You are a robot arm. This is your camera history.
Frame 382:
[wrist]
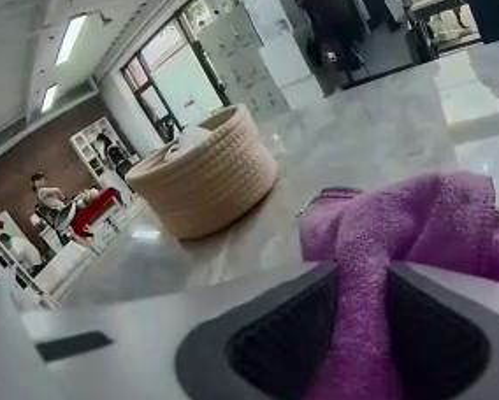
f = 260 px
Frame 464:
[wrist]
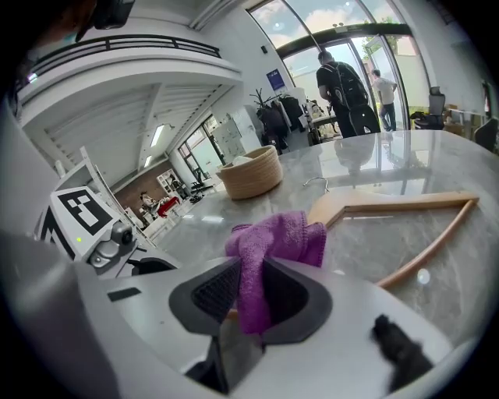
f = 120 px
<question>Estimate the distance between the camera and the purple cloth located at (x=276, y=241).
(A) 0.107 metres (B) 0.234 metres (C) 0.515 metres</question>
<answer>(A) 0.107 metres</answer>
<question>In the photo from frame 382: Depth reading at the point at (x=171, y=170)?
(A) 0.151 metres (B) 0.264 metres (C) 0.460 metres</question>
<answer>(B) 0.264 metres</answer>
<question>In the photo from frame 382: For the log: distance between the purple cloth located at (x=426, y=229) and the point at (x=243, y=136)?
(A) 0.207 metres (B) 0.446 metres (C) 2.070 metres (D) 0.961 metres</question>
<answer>(A) 0.207 metres</answer>
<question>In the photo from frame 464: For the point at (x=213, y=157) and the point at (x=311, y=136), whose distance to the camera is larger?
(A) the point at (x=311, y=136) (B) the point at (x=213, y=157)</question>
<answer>(B) the point at (x=213, y=157)</answer>
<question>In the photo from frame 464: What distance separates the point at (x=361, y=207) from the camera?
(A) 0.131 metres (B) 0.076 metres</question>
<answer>(A) 0.131 metres</answer>
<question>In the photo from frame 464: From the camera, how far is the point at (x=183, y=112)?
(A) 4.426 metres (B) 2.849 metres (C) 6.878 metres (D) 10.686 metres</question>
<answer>(B) 2.849 metres</answer>
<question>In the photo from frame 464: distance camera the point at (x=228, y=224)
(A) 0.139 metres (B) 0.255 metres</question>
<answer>(B) 0.255 metres</answer>
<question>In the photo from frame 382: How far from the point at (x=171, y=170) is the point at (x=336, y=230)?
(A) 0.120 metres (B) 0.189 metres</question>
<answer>(B) 0.189 metres</answer>
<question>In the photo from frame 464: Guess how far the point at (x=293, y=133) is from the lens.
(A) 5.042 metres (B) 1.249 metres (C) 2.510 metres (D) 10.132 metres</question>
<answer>(C) 2.510 metres</answer>
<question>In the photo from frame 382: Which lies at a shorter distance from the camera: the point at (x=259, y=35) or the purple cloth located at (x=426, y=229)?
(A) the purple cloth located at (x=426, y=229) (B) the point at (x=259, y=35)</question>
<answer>(A) the purple cloth located at (x=426, y=229)</answer>
